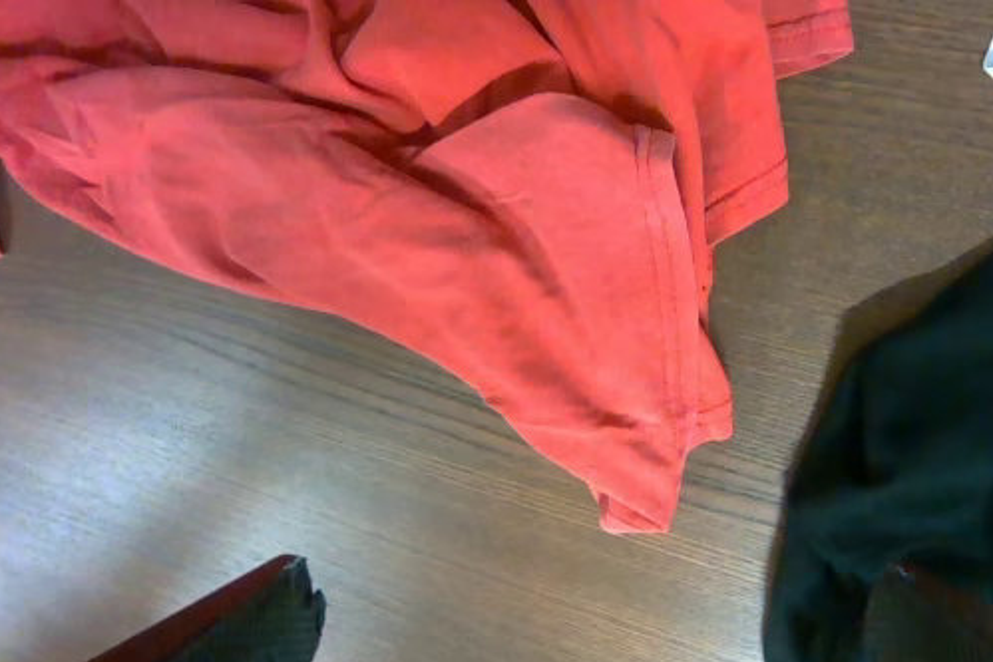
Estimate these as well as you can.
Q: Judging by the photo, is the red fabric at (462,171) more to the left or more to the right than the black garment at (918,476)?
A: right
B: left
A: B
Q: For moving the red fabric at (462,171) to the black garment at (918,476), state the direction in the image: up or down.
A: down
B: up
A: A
